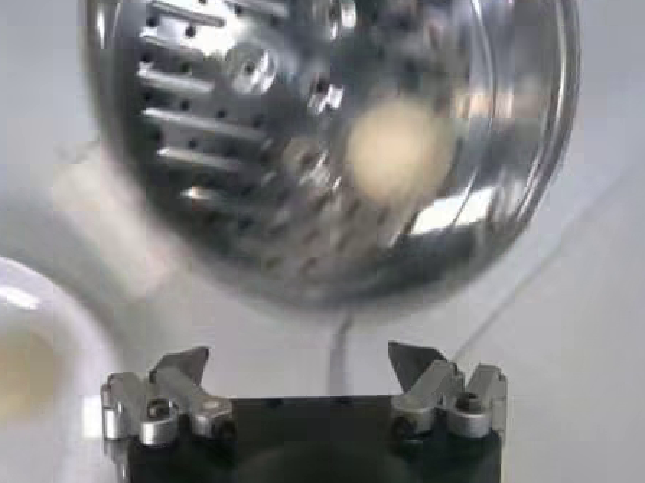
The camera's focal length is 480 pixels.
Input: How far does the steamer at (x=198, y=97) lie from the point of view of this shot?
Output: It's 0.308 m away.
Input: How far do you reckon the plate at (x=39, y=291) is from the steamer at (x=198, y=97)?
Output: Close to 0.233 m.
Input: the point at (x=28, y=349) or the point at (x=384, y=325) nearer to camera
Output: Going with the point at (x=28, y=349).
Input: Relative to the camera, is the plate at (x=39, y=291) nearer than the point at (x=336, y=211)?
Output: nope
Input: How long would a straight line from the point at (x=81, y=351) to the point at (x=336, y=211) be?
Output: About 0.270 m apart.
